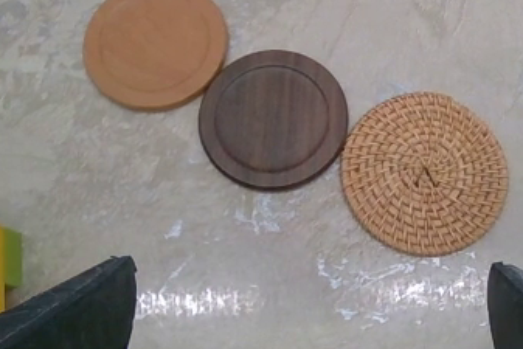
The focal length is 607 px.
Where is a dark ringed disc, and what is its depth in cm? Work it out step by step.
Pixel: (274, 118)
Edges: (199, 119), (348, 119)
Span in pixels = 348 - 199 = 149 px
Real span ≈ 8.9 cm
Depth = focal length * real span / span in pixels = 607 * 8.9 / 149 = 36.3 cm
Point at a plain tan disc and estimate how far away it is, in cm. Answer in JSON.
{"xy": [155, 43], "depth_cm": 37.6}
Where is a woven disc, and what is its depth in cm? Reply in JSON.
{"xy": [425, 172], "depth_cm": 35.5}
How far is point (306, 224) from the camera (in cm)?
35.2
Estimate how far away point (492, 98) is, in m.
0.376
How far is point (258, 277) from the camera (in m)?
0.343
